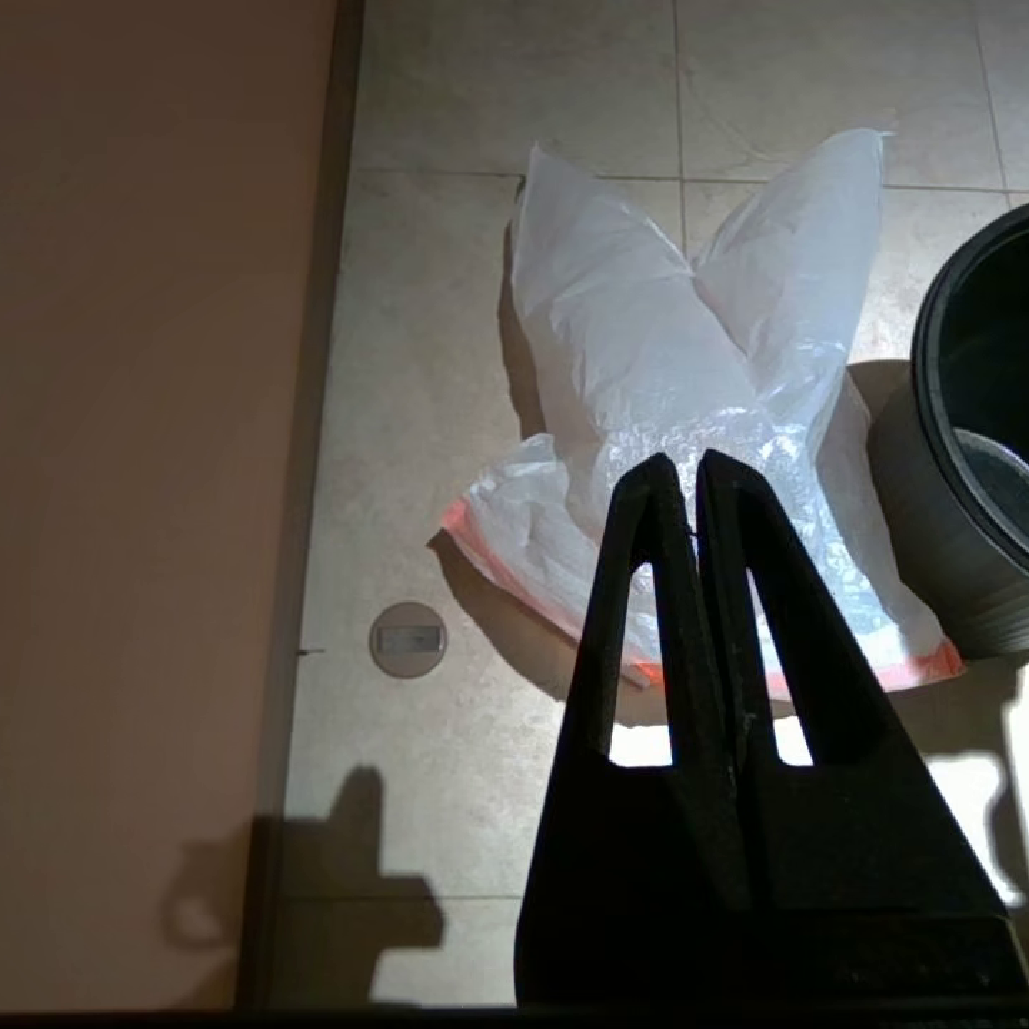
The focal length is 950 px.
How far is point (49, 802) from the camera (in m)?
0.39
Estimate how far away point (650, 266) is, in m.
0.71
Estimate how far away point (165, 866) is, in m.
0.51
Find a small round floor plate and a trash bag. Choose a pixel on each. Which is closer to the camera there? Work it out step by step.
Small round floor plate: at (410, 626), depth ≈ 77.0 cm
Trash bag: at (691, 352), depth ≈ 62.8 cm
Depths: 62.8 < 77.0
Answer: trash bag
